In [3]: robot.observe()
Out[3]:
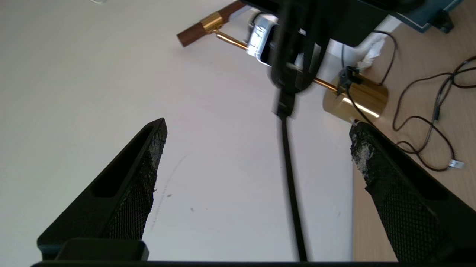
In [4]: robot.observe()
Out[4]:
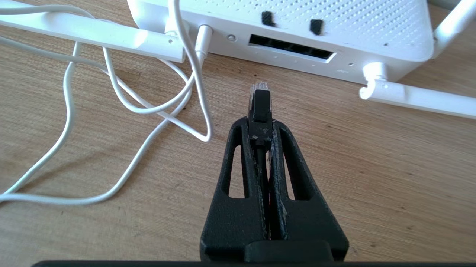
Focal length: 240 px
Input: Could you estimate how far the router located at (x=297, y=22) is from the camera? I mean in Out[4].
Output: Approximately 14.2 cm
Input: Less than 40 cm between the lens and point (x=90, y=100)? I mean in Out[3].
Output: No
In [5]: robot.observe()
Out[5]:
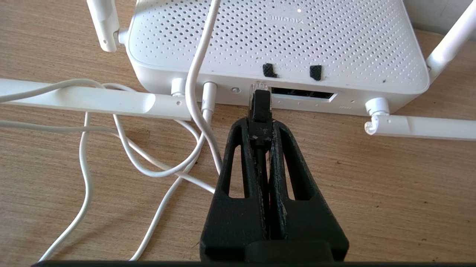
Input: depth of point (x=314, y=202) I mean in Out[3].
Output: Approximately 52.3 cm
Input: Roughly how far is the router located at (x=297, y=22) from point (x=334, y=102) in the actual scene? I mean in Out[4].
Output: Approximately 6.2 cm
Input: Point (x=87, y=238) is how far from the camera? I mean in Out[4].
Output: Approximately 12.2 cm
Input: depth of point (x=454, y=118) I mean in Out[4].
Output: Approximately 18.4 cm
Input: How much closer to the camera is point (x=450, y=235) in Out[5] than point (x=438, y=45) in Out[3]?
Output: 34.6 cm
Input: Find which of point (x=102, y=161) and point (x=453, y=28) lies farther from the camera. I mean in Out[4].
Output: Point (x=453, y=28)
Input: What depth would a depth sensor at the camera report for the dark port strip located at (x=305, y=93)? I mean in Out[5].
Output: Approximately 16.4 cm
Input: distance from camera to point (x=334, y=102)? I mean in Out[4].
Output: Approximately 17.1 cm
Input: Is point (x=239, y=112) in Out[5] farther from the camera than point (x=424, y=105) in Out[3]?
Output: No
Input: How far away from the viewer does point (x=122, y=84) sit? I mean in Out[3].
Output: Approximately 52.6 cm
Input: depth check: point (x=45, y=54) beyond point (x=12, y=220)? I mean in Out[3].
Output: Yes
